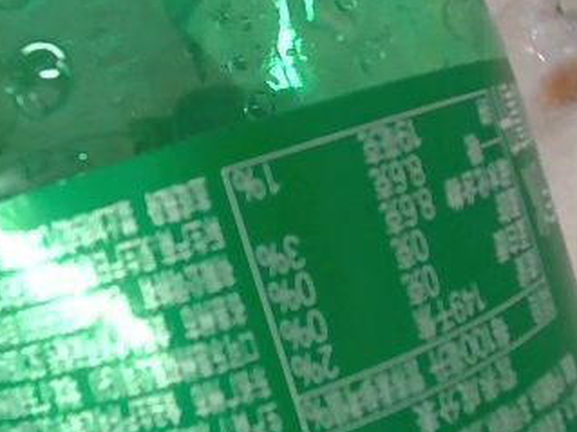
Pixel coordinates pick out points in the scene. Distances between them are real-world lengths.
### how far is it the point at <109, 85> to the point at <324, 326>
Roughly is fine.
2 centimeters

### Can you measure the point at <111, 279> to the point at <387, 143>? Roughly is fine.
2 centimeters

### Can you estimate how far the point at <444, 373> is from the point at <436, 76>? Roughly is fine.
2 centimeters

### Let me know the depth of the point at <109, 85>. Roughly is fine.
5 centimeters

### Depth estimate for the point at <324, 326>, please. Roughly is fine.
5 centimeters

